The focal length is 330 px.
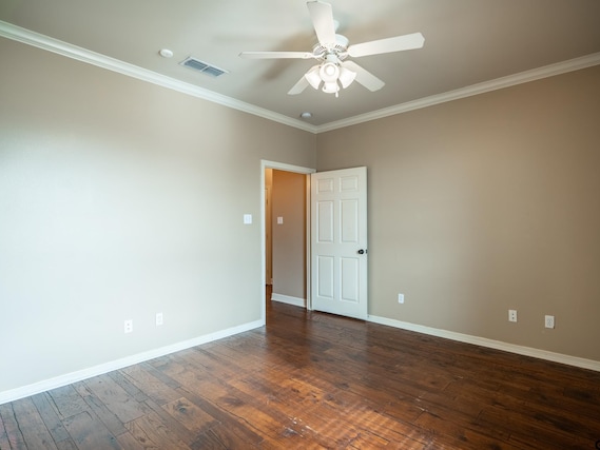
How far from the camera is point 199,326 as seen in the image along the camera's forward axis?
12.1 ft

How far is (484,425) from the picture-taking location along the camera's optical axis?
2.12m

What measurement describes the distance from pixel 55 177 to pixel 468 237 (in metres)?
4.01

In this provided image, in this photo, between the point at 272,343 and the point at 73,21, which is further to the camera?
the point at 272,343

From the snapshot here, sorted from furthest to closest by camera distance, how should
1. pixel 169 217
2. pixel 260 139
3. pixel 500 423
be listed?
1. pixel 260 139
2. pixel 169 217
3. pixel 500 423

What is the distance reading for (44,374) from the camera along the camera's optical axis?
2704 millimetres

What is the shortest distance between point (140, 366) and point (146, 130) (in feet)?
7.41

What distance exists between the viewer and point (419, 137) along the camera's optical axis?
3.99 metres

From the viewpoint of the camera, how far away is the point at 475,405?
2.35m

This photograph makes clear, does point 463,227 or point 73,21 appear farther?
point 463,227

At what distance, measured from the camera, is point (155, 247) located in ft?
10.9

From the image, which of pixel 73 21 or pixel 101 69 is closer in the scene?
pixel 73 21

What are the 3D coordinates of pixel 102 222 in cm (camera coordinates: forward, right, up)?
(299, -176, 2)

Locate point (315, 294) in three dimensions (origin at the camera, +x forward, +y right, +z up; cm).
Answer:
(499, 24, -106)

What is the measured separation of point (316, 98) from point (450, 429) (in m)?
3.42

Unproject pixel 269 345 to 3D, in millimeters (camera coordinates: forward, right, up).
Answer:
(3609, -332, -1318)

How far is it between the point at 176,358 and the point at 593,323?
390cm

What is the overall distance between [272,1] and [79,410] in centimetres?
314

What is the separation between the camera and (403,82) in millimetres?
3408

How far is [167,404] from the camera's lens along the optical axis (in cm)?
246

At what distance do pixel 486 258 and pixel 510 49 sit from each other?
2004 millimetres

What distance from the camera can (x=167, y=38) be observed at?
2.66m

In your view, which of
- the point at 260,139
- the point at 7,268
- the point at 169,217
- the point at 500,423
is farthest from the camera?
the point at 260,139
